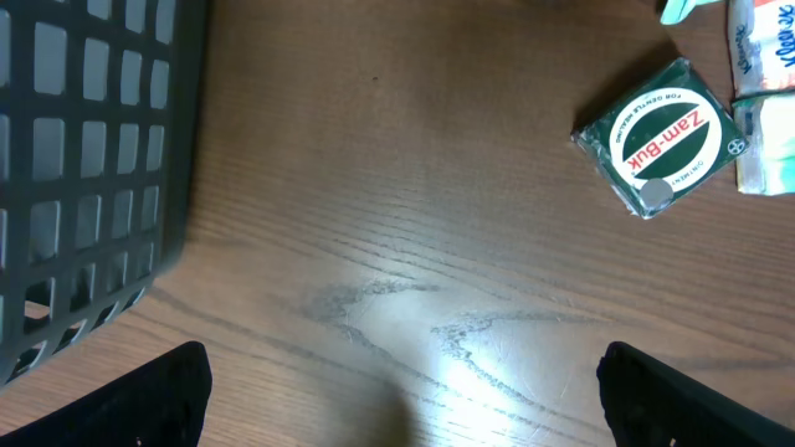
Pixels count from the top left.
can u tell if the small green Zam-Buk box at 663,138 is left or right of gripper Right
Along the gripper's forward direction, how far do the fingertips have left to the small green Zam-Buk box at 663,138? Approx. 14.2 cm
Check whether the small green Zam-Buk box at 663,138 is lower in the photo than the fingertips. No
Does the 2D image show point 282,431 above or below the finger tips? Below
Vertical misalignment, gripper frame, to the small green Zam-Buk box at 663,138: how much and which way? Up 1.9 cm
